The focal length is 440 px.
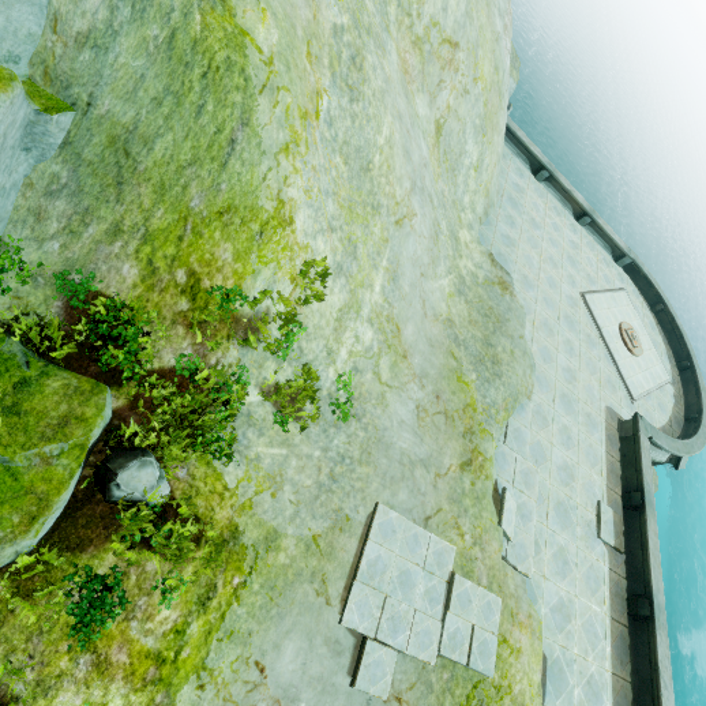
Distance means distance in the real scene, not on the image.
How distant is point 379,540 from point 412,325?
5.62 metres

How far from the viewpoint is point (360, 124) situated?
9.33 meters

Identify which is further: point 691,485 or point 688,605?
point 691,485

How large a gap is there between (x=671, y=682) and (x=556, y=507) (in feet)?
18.5

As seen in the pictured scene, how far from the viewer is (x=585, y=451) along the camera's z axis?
52.0 ft

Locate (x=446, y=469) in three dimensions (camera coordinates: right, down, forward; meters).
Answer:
(2.44, 3.00, 11.10)

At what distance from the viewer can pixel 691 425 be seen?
21437 millimetres

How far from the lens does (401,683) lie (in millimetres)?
8420

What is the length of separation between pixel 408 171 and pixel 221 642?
11.0 meters

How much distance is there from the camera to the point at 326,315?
961cm

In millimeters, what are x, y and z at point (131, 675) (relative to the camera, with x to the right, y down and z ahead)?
(-2896, 4254, 5950)

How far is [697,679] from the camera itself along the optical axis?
3432cm

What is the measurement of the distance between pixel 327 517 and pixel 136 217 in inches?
250

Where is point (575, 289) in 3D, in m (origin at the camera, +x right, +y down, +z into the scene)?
(10.94, -3.10, 20.63)

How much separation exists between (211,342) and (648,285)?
2688 cm

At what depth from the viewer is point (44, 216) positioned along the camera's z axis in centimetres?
672

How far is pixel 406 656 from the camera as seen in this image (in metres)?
8.68

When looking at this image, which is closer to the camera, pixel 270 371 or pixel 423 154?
pixel 270 371

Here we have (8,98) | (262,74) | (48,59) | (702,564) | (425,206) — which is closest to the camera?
(8,98)

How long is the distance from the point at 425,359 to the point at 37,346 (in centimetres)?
861

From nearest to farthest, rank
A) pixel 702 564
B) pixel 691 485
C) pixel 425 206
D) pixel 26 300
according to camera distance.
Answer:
pixel 26 300
pixel 425 206
pixel 702 564
pixel 691 485

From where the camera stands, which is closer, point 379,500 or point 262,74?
point 262,74

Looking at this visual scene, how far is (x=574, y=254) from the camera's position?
72.6 feet
